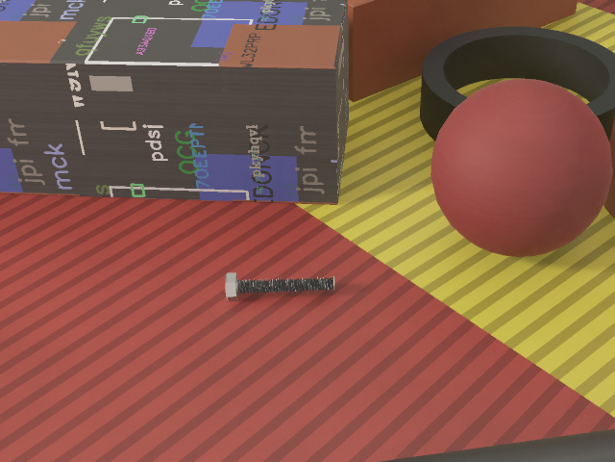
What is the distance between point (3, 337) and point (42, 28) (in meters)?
0.134

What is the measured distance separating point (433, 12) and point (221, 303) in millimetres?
203

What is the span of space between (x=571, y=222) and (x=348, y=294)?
8.5cm

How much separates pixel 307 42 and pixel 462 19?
0.140 meters

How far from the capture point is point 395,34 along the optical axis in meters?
0.452

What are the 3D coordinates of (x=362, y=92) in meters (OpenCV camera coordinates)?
(0.028, -0.069, 0.459)

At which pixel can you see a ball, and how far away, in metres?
[521, 167], 0.316 metres

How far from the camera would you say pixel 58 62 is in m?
0.362

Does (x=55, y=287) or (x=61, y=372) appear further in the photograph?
(x=55, y=287)

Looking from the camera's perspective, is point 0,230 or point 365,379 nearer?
point 365,379

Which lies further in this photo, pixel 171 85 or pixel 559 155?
pixel 171 85

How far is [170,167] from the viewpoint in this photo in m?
0.387

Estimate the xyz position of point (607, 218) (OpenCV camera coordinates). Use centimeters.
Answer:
(12.3, -0.5, 37.7)

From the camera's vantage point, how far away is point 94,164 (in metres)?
0.389

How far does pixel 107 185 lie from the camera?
15.58 inches

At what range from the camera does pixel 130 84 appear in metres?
0.364

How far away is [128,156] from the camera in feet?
1.264

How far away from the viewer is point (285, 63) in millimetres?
354
